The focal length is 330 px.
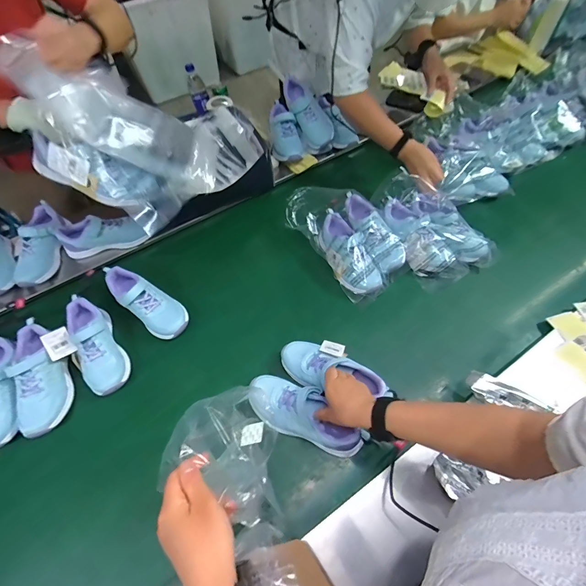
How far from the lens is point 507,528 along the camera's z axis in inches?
9.08

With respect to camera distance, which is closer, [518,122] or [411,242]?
[411,242]

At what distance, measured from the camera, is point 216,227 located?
3.284 ft

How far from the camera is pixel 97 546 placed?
1.968ft

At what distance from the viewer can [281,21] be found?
1.060 metres

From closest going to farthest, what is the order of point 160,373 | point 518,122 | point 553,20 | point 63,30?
point 63,30
point 160,373
point 518,122
point 553,20

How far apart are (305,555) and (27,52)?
2.854 ft

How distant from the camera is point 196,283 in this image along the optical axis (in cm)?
85.6

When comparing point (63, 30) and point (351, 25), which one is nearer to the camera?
point (63, 30)

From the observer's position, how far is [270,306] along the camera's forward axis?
847 millimetres

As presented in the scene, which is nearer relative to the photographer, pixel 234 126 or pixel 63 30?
pixel 63 30

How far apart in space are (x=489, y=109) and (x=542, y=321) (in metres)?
0.760

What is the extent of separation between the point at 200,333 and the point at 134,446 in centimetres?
28.3

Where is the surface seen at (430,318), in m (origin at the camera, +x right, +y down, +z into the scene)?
(0.329, 0.061, 0.784)

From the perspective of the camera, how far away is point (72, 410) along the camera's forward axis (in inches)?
27.26

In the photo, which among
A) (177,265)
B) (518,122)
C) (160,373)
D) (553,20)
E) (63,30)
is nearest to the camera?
(63,30)

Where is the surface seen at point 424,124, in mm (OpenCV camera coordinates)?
(425, -543, 1057)

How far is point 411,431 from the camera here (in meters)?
0.443

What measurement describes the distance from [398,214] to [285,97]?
1.835ft

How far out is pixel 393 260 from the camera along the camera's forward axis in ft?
2.606

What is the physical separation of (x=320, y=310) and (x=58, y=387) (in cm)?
59.1

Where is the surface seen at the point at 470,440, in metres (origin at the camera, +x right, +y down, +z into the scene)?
(0.207, 0.172, 0.382)

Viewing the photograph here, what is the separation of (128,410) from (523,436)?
0.730m
